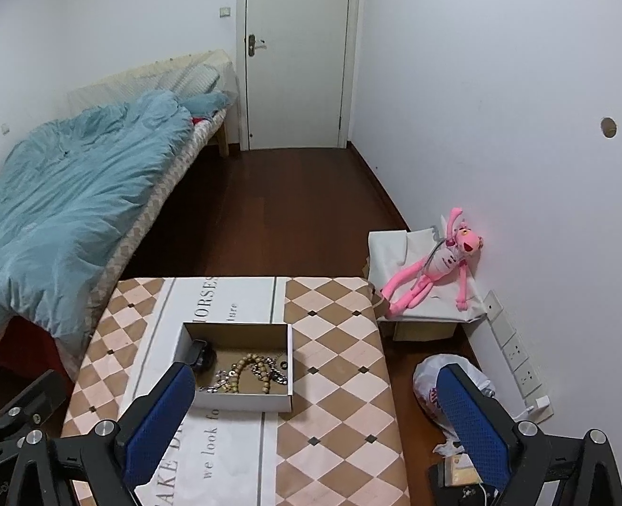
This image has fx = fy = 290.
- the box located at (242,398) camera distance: 34.6 cm
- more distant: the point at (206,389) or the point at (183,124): the point at (183,124)
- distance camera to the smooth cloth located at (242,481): 29.7 cm
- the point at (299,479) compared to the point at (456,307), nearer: the point at (299,479)
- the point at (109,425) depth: 5.9 cm
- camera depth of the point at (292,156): 233.8 cm
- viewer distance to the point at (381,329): 90.8 cm
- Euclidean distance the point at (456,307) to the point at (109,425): 98.1 cm
